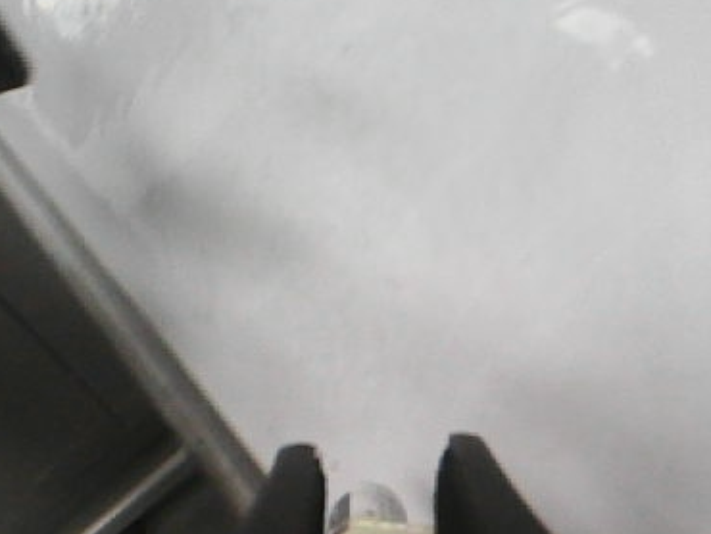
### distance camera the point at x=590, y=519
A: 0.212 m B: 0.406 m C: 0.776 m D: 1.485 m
A

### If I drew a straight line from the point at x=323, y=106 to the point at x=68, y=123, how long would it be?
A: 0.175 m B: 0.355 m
A

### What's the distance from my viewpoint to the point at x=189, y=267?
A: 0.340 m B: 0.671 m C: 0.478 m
A

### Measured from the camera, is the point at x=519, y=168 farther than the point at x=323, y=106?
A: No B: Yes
A

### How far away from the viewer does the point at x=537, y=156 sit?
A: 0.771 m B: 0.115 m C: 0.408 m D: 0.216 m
D

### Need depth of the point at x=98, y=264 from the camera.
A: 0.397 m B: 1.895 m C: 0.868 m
A

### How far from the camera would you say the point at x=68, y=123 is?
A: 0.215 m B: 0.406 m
B

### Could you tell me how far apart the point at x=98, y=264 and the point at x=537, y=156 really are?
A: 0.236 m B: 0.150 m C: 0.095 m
A

